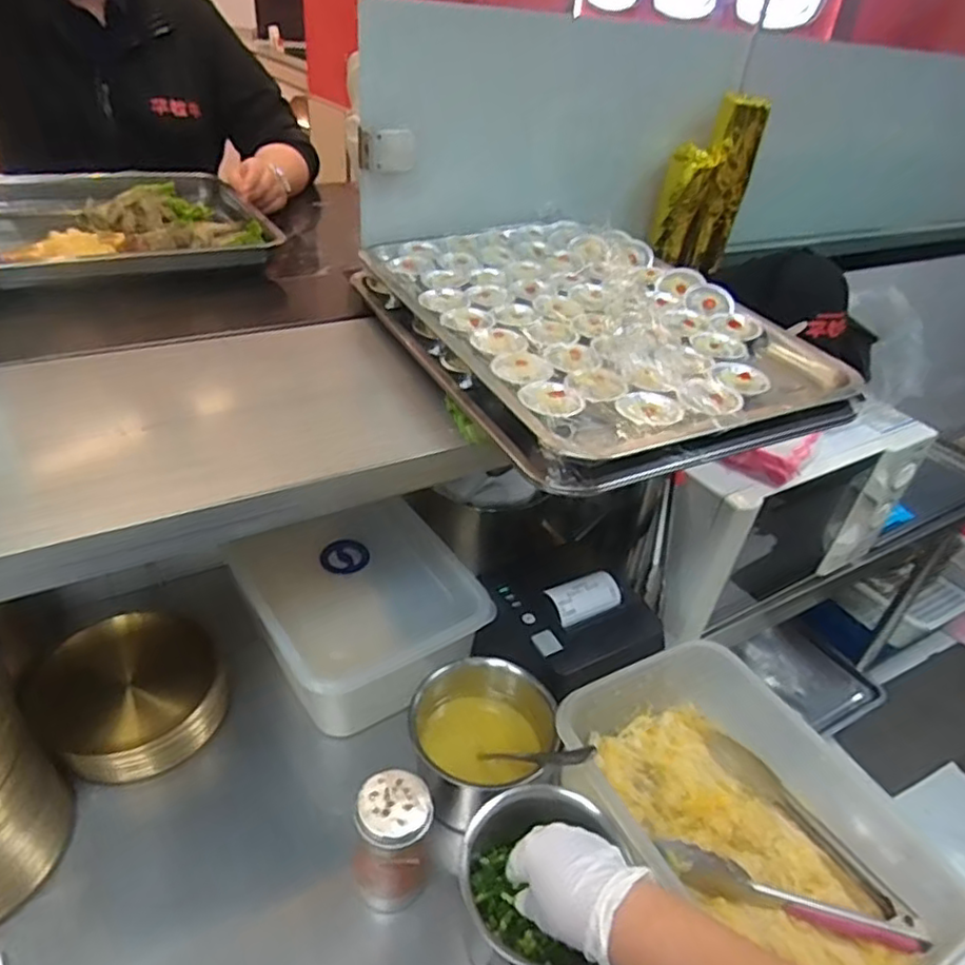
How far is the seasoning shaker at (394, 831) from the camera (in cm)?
56.7
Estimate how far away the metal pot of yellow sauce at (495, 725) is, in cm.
65.5
